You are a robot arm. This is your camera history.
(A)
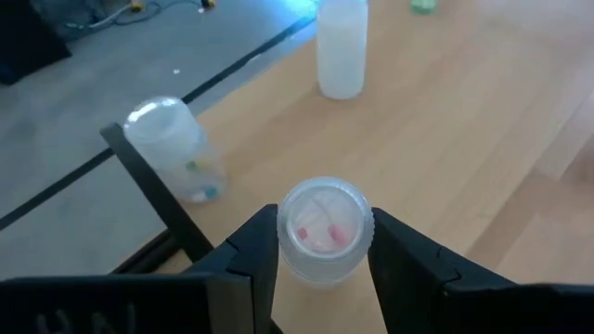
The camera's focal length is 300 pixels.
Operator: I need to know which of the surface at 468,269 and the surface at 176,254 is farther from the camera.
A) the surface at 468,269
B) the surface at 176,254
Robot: B)
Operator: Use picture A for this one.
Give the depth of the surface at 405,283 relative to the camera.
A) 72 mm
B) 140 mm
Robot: A)
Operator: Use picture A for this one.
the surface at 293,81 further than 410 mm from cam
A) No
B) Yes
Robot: A)
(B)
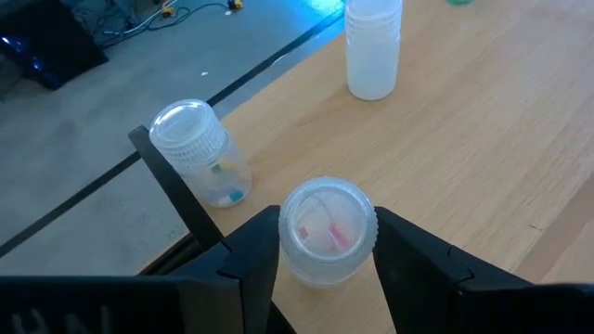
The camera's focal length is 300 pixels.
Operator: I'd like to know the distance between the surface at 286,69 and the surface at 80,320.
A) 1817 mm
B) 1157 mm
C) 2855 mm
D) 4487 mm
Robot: A)
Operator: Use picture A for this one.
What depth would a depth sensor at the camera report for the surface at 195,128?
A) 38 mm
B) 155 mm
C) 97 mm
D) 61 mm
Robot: B)
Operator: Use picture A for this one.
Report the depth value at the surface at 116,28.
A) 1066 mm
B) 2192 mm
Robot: B)
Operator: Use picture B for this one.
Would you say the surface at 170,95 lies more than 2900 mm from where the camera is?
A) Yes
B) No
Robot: B)
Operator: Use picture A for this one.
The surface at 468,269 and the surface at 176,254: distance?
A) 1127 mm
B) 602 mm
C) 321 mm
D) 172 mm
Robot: C)
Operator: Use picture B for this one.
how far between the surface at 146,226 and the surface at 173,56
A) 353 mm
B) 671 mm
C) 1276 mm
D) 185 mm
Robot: C)
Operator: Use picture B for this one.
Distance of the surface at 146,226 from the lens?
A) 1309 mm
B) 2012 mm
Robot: A)
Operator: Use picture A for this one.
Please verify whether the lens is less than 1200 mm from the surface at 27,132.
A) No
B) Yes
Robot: A)
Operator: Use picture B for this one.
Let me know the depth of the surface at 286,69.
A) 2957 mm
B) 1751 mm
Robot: B)
